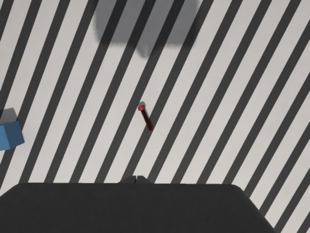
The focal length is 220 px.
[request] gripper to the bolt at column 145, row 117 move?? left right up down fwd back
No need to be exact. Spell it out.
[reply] Right: zero inches, then up: one inch, then forward: five inches
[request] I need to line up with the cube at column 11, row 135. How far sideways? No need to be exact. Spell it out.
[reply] Left: six inches
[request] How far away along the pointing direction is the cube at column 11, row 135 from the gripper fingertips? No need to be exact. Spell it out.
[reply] Five inches
